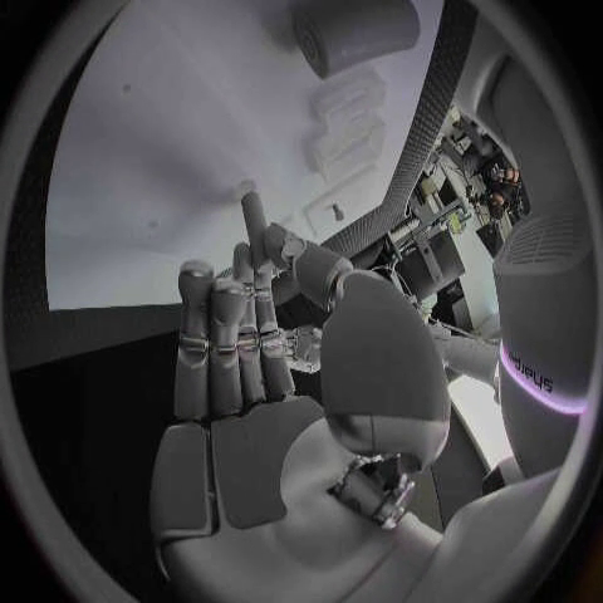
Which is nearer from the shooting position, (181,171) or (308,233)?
(181,171)

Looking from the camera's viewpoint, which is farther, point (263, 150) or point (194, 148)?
point (263, 150)

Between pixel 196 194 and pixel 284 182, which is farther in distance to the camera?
pixel 284 182

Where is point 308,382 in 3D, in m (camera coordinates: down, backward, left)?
(0.584, -1.449, -0.100)

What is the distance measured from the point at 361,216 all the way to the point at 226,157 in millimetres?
328

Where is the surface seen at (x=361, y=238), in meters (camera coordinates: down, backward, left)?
(-0.162, -0.506, -0.204)

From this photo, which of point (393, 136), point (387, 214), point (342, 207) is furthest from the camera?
point (387, 214)

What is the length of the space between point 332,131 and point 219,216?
116 millimetres

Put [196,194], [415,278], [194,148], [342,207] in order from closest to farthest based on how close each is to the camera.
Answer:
[194,148] → [196,194] → [342,207] → [415,278]

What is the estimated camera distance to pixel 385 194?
291 millimetres

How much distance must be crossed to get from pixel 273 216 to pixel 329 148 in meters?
0.09

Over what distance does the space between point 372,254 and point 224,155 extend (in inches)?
59.35

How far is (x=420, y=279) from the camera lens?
1.07 metres

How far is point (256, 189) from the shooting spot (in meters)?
0.14

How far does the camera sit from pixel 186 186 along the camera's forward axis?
0.10m

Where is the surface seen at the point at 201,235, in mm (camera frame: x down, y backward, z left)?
(-53, -149, 96)

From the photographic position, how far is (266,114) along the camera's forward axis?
0.279ft

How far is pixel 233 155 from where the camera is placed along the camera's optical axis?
0.323 feet

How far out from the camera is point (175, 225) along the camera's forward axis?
116 mm

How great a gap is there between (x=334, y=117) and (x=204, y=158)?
3.78 inches

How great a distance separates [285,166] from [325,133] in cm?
4.3

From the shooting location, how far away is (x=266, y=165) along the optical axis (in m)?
0.12

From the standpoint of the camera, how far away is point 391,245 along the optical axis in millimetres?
1125
